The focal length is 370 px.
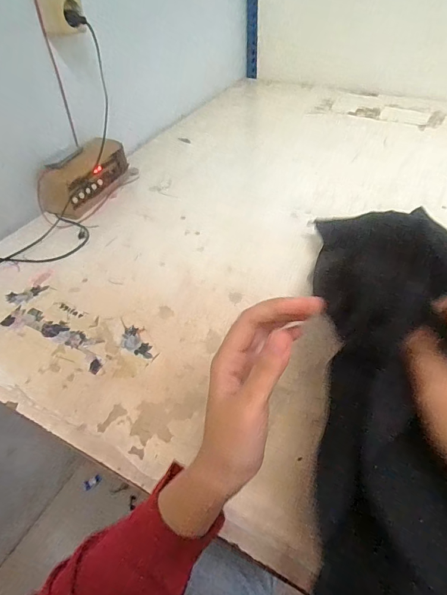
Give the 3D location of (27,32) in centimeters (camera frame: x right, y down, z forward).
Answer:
(-31.5, -42.6, 59.4)

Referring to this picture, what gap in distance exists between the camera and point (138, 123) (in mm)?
903

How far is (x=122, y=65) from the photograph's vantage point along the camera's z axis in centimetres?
81.0

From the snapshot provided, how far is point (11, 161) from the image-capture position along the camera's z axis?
0.636m

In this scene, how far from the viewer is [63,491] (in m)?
1.072

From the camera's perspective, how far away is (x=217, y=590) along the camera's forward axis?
0.471m

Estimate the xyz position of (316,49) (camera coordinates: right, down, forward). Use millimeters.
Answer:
(285, -759, 1129)

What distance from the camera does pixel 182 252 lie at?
25.10 inches

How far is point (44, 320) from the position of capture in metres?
0.540

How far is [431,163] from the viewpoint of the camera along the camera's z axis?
0.793 metres

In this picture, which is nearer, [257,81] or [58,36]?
[58,36]

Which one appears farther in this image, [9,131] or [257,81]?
[257,81]

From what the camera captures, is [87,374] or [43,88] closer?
[87,374]

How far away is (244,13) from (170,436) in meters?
1.237

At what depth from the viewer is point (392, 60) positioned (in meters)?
1.076

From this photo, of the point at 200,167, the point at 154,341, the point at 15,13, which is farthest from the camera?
the point at 200,167

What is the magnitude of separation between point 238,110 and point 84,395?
913 millimetres

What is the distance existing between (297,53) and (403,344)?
1.222 meters

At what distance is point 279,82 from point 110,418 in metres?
1.175

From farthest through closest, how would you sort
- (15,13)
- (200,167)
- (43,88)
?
1. (200,167)
2. (43,88)
3. (15,13)

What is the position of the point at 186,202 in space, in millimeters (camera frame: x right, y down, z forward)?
(-74, -190, 739)

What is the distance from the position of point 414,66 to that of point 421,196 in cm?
60.0

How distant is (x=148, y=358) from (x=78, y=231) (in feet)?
1.065
